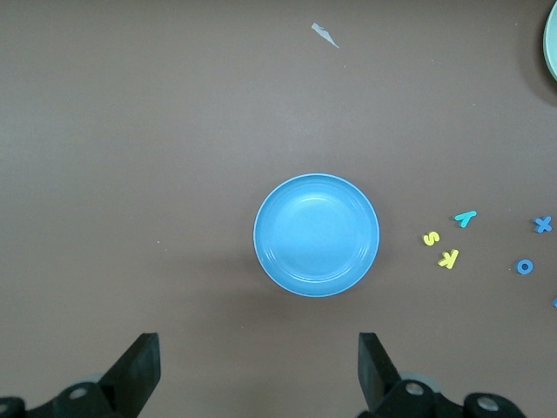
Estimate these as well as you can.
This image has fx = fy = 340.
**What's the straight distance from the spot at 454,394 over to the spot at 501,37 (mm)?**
About 590 millimetres.

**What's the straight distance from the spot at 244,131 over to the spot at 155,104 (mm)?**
About 150 millimetres.

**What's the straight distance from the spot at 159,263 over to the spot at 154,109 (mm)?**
About 254 millimetres.

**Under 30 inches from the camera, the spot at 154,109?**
Yes.

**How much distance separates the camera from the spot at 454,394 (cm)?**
About 57.5 centimetres.

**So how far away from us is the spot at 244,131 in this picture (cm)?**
About 54.3 centimetres.

